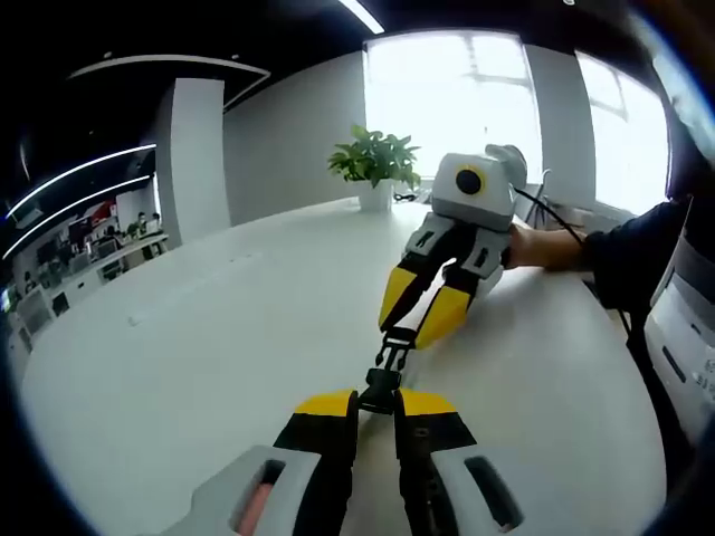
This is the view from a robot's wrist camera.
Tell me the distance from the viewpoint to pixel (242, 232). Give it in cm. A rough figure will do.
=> Roughly 68 cm.
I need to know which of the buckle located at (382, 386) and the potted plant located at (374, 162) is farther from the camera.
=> The potted plant.
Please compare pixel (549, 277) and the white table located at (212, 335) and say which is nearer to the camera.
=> The white table located at (212, 335).
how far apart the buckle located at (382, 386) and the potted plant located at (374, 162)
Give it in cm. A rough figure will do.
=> Roughly 93 cm.
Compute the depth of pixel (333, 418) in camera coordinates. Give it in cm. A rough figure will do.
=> Roughly 8 cm.
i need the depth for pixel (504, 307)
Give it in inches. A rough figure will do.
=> Roughly 9 in.
